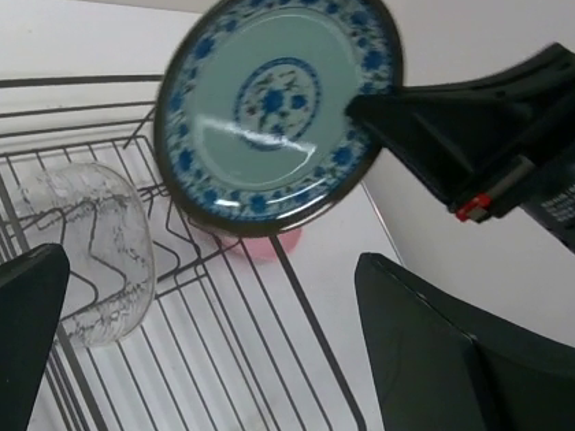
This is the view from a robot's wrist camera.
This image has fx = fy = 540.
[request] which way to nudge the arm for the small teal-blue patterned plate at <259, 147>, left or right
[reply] right
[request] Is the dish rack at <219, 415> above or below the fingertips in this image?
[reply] below
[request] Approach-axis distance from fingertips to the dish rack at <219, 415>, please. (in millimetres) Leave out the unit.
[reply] 94
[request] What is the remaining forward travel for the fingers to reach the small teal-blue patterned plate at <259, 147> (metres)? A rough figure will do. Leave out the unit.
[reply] 0.13
